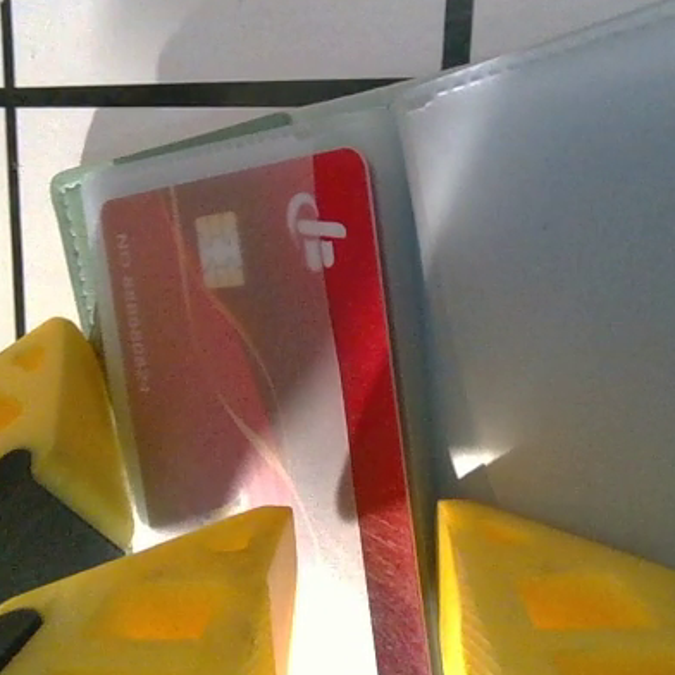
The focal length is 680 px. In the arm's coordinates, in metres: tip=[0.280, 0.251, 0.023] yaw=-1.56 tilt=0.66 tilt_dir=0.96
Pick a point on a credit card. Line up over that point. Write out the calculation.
Credit card: pixel (250, 362)
Going straight down, the gripper lands at: (371, 531)
Offset right in the picture ≈ -0.019 m
Offset up in the picture ≈ 0.023 m
Picture right, in the arm's axes = (cos(yaw), sin(yaw)) = (cos(-1.56), sin(-1.56)) = (0.011, -1.000)
Picture up, in the arm's axes = (-sin(yaw), cos(yaw)) = (1.000, 0.011)
Move = offset right × picture right + offset up × picture up = -0.019 × (0.011, -1.000) + 0.023 × (1.000, 0.011) = (0.023, 0.019) m
Goal = tip + move = (0.280, 0.251) + (0.023, 0.019) = (0.303, 0.270) m
Length of the move = √(0.023² + 0.019²) = 0.030 m
Lined up already (within 0.02 m)? 0.030 ≥ 0.02, so no
